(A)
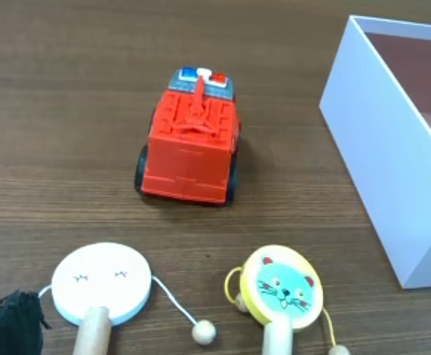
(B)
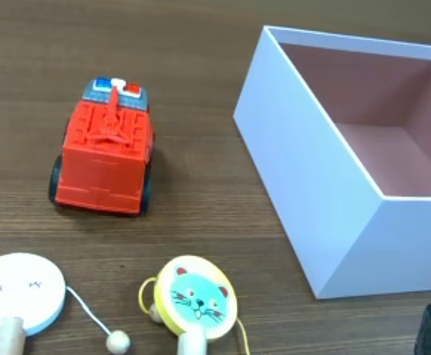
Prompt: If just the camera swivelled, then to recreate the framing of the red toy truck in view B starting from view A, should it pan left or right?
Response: Right.

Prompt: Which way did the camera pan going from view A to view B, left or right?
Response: Right.

